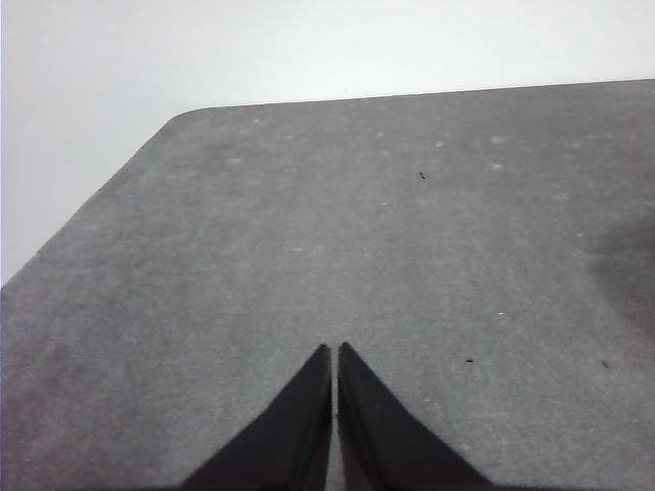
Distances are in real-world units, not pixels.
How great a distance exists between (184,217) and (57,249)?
108 mm

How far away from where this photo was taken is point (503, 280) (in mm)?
322

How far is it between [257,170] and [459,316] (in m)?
0.300

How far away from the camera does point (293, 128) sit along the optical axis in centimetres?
62.8

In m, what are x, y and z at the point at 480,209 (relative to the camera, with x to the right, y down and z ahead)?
(0.127, -0.032, 0.406)

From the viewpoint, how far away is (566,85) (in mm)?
673

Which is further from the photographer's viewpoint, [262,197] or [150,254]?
[262,197]

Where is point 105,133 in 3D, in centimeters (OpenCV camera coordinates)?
(-35.6, -17.5, 72.6)

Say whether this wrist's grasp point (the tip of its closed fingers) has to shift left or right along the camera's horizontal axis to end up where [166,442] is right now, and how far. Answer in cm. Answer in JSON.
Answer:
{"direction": "left", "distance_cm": 8.7}

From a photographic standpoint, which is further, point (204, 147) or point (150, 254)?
point (204, 147)

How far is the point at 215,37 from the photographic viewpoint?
2.145 ft

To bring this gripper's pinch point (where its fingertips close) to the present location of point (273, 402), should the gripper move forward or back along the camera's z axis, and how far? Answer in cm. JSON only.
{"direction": "back", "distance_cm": 3.2}

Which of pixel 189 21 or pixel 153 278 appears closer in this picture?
pixel 153 278

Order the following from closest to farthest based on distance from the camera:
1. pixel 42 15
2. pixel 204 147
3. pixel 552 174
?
pixel 552 174, pixel 204 147, pixel 42 15

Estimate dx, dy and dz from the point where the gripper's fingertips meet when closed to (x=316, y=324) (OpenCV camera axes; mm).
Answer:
(-13, 21, 178)

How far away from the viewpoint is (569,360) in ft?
0.858

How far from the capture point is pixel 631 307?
29.2 cm

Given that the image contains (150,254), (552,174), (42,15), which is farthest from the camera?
(42,15)

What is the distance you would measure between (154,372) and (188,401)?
3.5 centimetres

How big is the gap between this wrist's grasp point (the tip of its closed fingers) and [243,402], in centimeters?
15.2

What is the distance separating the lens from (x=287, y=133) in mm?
611

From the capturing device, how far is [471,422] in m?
0.234

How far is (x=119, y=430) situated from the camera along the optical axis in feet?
0.811

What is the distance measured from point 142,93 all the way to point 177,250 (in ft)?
1.355

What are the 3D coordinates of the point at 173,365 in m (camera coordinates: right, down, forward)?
(-0.098, 0.072, 0.281)

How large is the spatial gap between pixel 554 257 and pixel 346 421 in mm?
287

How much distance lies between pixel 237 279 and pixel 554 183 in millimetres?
301
